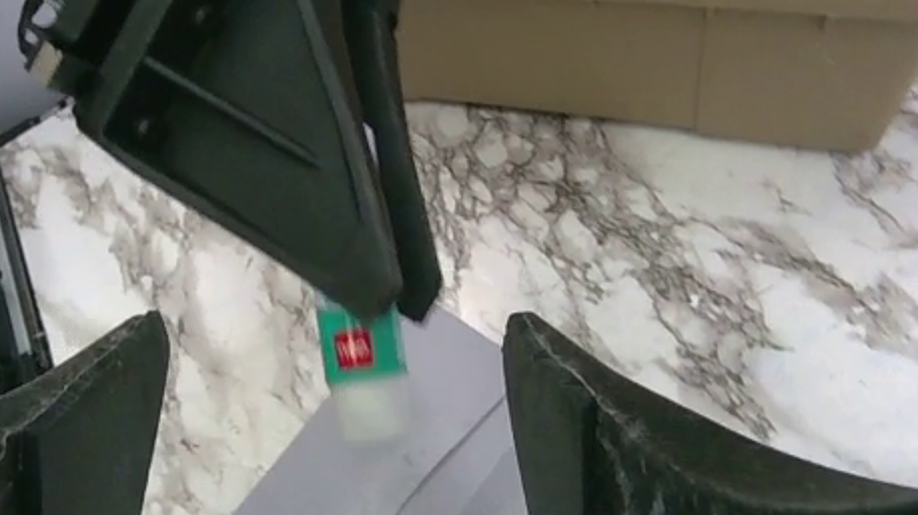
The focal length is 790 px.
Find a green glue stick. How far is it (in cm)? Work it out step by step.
Location: (363, 353)
Opposite edges: (358, 318), (375, 441)
Apparent size = sqrt((375 - 358)^2 + (441 - 318)^2) = 124 px
Real size ≈ 2.8 cm
Depth = focal length * real size / apparent size = 790 * 2.8 / 124 = 17.8 cm
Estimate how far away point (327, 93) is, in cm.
17.6
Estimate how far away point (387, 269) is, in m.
0.169
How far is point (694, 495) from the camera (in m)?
0.066
